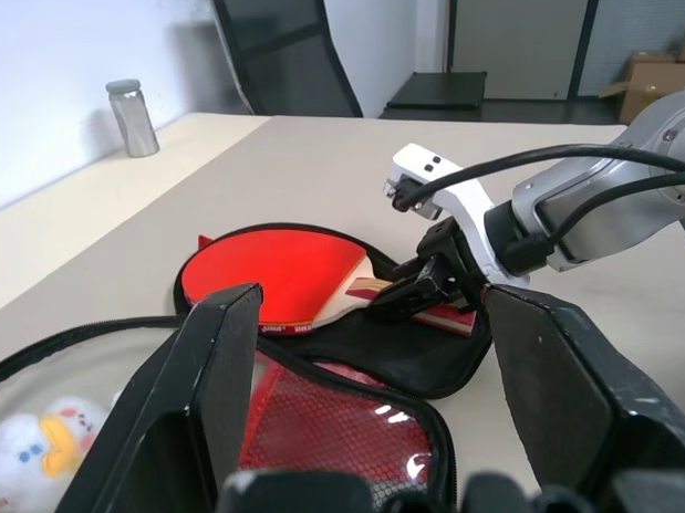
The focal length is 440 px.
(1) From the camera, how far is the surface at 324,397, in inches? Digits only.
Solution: 10.8
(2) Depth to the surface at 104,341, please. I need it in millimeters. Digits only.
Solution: 336
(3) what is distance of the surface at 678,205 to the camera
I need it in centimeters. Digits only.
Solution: 21.6
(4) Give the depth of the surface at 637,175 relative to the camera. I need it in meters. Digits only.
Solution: 0.220
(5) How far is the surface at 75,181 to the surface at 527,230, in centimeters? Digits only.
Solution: 65.5
